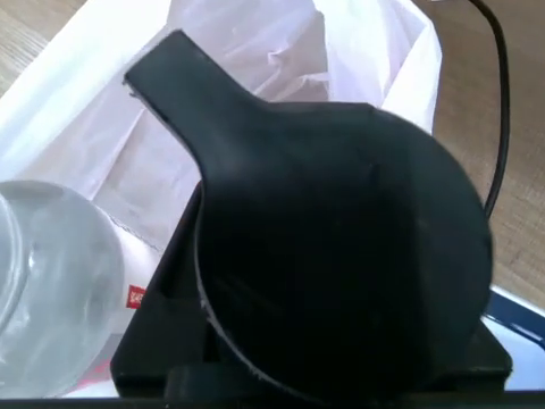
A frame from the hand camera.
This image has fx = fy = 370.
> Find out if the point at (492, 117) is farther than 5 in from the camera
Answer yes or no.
yes
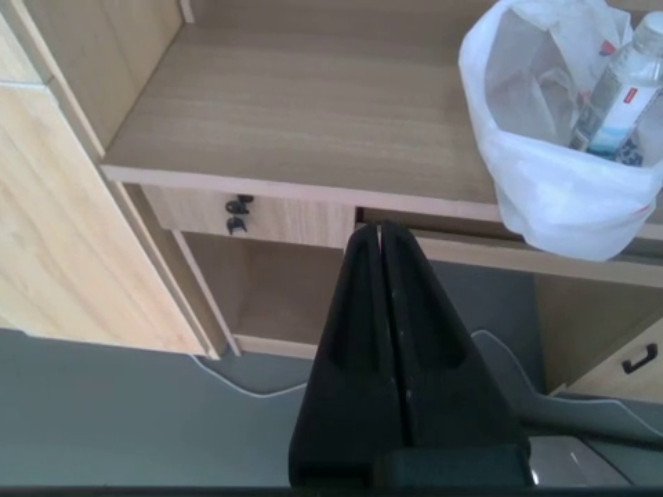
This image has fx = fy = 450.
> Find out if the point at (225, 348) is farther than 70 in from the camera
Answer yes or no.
no
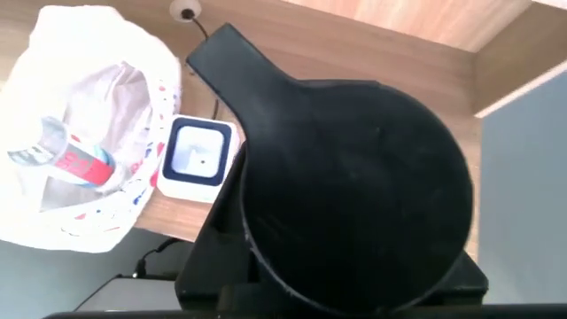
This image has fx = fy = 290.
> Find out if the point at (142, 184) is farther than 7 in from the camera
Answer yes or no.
yes
